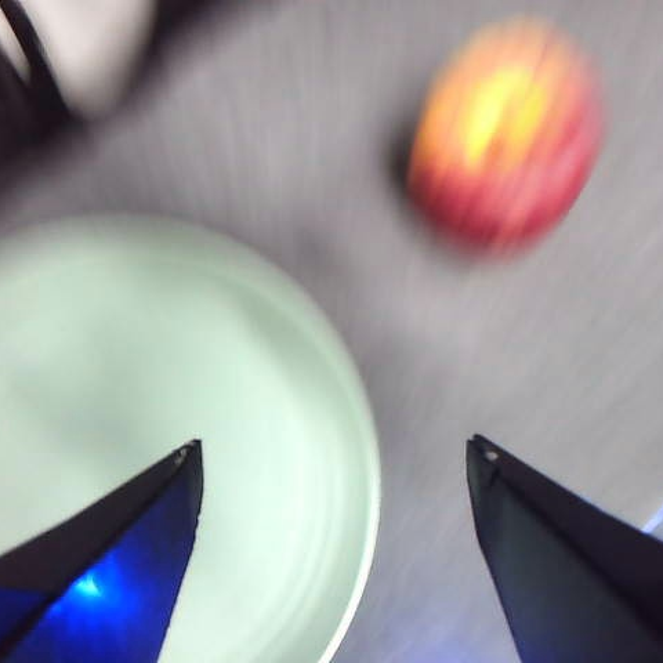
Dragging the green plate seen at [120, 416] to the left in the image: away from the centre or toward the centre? away from the centre
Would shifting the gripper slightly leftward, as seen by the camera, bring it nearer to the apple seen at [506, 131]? no
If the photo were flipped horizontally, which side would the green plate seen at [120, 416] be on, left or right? right
